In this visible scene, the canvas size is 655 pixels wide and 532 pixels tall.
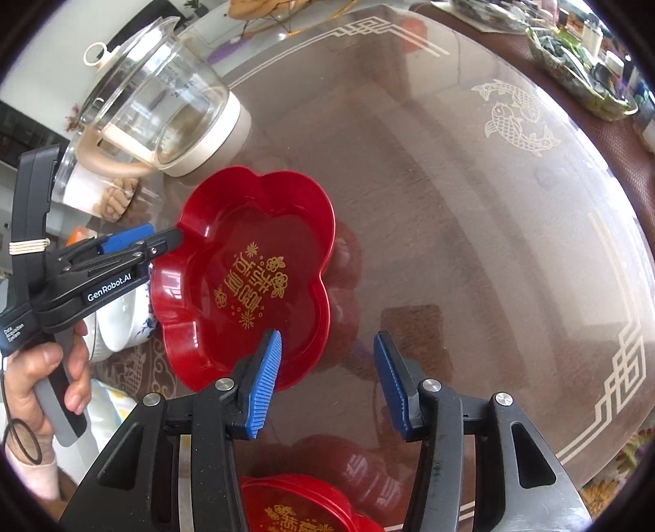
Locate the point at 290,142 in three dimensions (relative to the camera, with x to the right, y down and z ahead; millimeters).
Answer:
(-34, -128, 226)

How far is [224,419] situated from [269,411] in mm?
136

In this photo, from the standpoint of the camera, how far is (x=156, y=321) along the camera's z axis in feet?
0.686

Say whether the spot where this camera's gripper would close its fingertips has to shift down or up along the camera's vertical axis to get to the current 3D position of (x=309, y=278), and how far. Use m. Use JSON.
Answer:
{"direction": "up", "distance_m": 0.031}

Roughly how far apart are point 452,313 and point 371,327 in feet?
0.182

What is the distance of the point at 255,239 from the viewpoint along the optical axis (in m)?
0.203

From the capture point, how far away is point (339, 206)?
0.193m

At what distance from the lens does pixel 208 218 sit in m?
0.212

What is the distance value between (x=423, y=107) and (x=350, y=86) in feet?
0.286

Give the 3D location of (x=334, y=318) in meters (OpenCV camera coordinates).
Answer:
(0.007, 0.034, 0.175)

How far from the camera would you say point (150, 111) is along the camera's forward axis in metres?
0.181

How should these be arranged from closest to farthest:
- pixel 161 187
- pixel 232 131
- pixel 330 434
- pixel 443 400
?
pixel 443 400 < pixel 330 434 < pixel 232 131 < pixel 161 187

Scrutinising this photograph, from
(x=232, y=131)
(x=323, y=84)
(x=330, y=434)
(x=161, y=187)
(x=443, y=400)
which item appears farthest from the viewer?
(x=161, y=187)

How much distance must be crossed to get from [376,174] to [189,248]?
0.582 feet

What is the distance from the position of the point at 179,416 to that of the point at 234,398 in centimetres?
2.0

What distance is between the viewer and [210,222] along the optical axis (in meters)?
0.215

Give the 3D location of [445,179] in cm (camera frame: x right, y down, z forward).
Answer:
(9.3, -7.0, 16.8)

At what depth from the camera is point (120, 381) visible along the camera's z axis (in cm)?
25.6

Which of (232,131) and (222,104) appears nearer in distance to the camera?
(222,104)

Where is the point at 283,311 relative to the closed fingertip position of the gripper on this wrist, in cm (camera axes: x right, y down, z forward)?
(-3.1, -0.7, 5.3)

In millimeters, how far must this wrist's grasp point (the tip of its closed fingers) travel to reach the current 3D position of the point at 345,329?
44

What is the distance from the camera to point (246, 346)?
187mm

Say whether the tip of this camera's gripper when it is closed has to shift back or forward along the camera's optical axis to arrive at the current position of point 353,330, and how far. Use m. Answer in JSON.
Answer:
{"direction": "forward", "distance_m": 0.040}

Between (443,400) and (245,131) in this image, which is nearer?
(443,400)

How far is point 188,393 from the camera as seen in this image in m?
0.208

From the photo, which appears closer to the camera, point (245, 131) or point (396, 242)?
point (396, 242)

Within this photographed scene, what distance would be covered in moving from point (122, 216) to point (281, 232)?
0.349 meters
